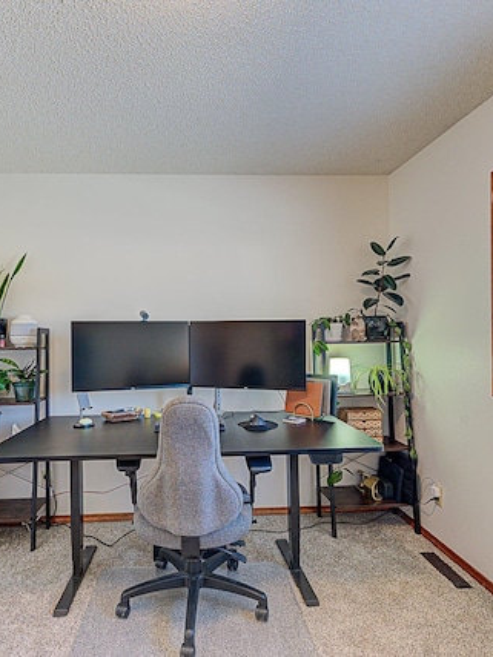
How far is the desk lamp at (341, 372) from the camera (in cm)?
286.1
